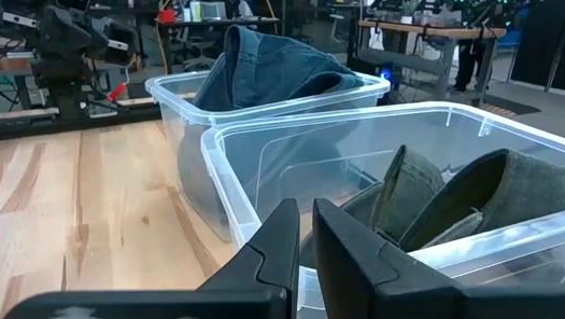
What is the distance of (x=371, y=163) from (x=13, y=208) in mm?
438

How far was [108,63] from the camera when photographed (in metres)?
0.572

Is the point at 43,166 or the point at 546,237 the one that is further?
the point at 43,166

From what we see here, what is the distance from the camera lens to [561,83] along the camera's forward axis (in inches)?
172.15

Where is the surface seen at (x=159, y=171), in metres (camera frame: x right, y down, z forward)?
(-0.185, 0.019, 0.525)

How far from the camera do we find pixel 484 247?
0.538ft

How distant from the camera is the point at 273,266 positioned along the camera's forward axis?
6.5 centimetres

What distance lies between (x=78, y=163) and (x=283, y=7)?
15.195ft

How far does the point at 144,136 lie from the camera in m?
0.654

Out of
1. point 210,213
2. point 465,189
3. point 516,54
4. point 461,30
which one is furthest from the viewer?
point 516,54

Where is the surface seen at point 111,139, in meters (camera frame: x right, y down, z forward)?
(-0.313, -0.037, 0.634)

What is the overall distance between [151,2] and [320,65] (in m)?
4.544

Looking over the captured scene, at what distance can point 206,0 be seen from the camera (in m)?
4.451

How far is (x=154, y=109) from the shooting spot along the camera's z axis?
29.60 inches

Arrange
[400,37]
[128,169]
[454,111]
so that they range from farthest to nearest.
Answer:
1. [400,37]
2. [128,169]
3. [454,111]

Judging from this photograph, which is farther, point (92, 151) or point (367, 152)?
point (92, 151)

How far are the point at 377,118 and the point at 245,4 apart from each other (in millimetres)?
4784

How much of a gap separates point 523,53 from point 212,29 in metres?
4.175

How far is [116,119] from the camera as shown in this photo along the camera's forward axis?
0.700 metres

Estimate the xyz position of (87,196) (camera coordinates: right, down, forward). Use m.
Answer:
(-0.257, 0.049, 0.457)

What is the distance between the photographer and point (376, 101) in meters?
0.408

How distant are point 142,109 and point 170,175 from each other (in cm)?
29.6

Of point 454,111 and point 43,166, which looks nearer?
point 454,111
